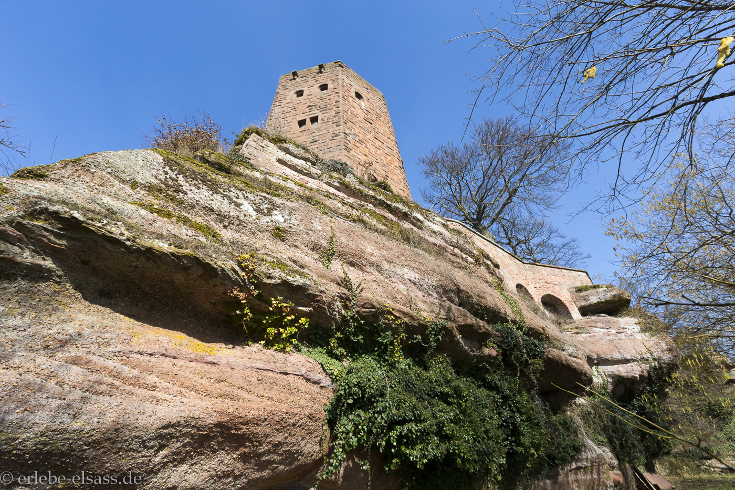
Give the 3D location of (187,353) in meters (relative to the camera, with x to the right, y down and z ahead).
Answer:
(-1.67, 1.01, 3.38)

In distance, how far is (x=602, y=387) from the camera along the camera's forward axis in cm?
962

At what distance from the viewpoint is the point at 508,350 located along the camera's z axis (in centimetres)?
722

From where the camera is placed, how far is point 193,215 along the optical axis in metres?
4.38

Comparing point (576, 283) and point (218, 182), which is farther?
point (576, 283)

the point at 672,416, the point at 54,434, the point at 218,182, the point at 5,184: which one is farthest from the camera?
the point at 672,416

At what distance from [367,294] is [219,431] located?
102 inches

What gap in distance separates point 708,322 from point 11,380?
993 centimetres

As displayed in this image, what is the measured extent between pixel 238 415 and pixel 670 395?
13.1 metres

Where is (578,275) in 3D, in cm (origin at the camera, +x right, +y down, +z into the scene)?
(855, 125, 1473)

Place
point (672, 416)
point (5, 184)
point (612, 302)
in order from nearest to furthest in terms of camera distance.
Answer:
point (5, 184), point (672, 416), point (612, 302)

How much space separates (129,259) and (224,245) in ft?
3.18

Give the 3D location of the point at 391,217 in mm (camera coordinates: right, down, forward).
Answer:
(575, -655, 8570)

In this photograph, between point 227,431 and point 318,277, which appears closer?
point 227,431

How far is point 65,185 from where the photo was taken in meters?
3.43

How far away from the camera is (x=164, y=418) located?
2758mm

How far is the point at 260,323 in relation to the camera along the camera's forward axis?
4.19 meters

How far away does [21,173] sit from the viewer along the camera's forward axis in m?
3.26

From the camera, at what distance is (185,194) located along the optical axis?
4.51m

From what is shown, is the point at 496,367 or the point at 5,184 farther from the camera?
the point at 496,367

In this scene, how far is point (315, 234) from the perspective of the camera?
215 inches

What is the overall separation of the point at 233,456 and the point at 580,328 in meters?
11.8

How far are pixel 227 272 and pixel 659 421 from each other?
12343mm
